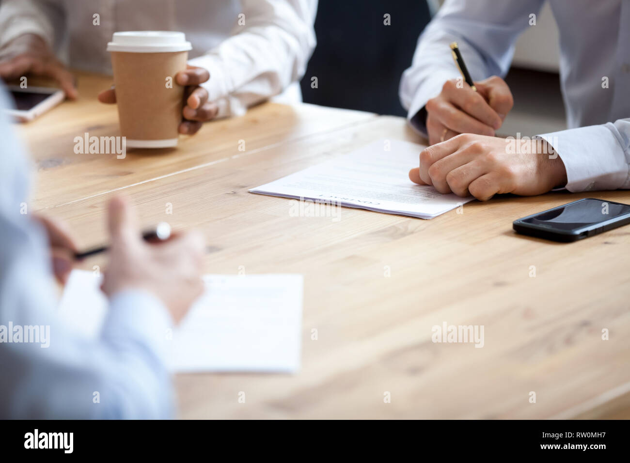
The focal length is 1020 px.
- How far does the white plastic cup lid at column 149, row 41 lie from the point of view of this shot?
[A] 111 centimeters
[B] 78 centimeters
- [A] 111 centimeters
- Along whichever side is longest, how long is the white plastic cup lid at column 149, row 41?
[A] 2 centimeters
[B] 1 centimeter
[C] 5 centimeters
[D] 9 centimeters
- [D] 9 centimeters
